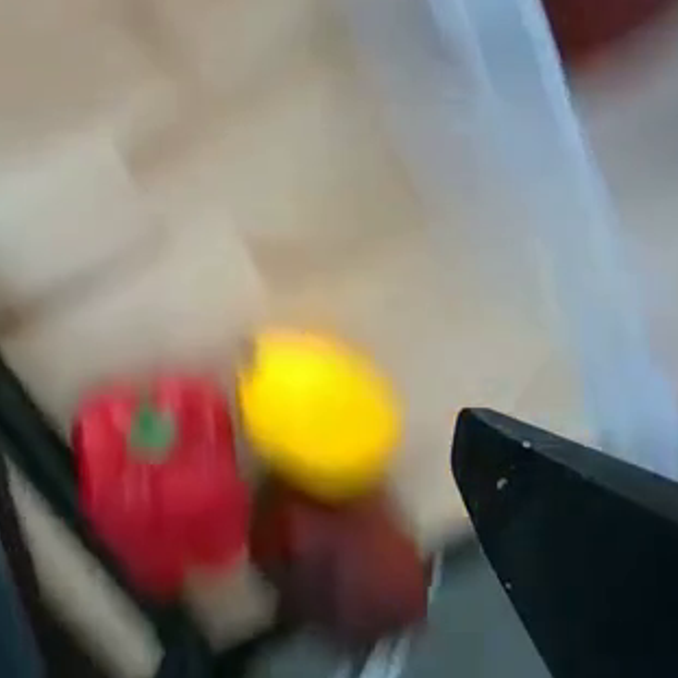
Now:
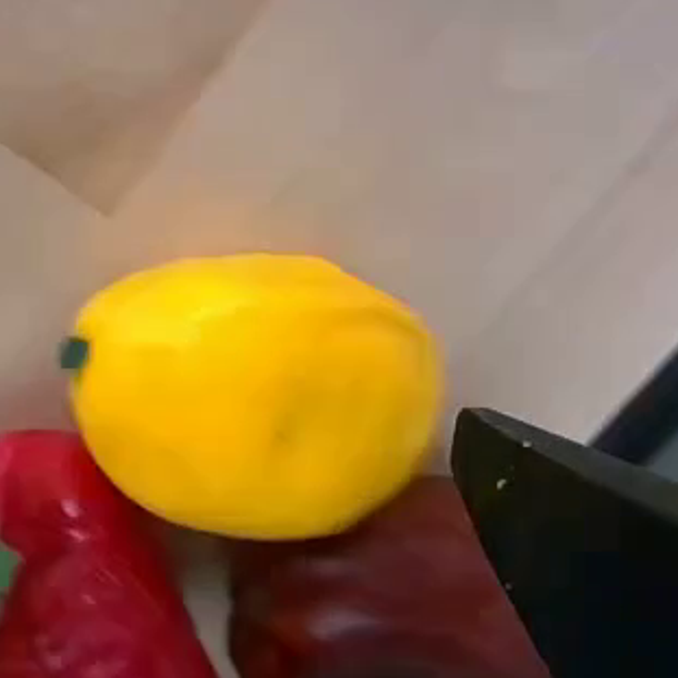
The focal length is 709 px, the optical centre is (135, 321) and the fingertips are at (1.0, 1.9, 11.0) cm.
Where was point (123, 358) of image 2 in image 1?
[271, 384]
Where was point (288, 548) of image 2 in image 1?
[297, 494]
